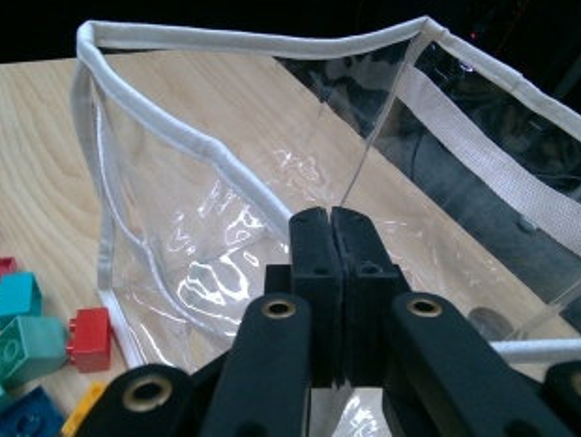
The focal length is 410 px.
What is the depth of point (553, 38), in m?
1.736
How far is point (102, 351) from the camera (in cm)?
26.4
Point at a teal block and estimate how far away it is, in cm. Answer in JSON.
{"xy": [27, 347], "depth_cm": 25.0}
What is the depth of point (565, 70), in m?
1.770
